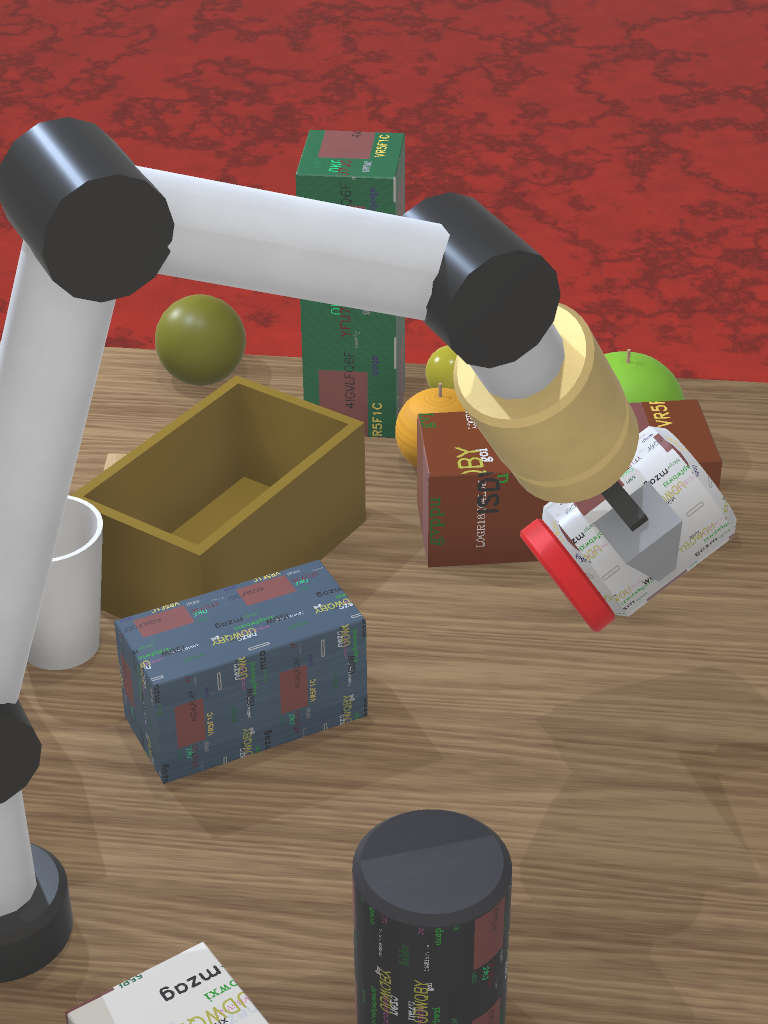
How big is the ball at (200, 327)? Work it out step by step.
Physical size ≈ 6.6 cm
Edge pixels: (200, 294), (200, 385)
Apparent size = 385 - 294 = 91 px
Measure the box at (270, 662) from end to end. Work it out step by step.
Physical size ≈ 14.7 cm
Edge pixels: (124, 706), (365, 634)
Apparent size = √((365 - 124)² + (706 - 634)²) = 252 px
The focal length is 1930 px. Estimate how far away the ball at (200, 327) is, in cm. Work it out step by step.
Depth = focal length × physical size / apparent size = 1930 × 6.6 / 91 = 140.0 cm
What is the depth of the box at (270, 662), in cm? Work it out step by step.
Depth = focal length × physical size / apparent size = 1930 × 14.7 / 252 = 112.6 cm
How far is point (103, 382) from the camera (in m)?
1.432
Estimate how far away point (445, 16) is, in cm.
428.2
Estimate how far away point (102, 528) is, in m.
1.134
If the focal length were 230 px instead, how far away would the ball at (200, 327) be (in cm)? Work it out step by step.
Depth = focal length × physical size / apparent size = 230 × 6.6 / 91 = 16.7 cm
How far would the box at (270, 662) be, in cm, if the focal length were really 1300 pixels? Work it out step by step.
Depth = focal length × physical size / apparent size = 1300 × 14.7 / 252 = 75.8 cm
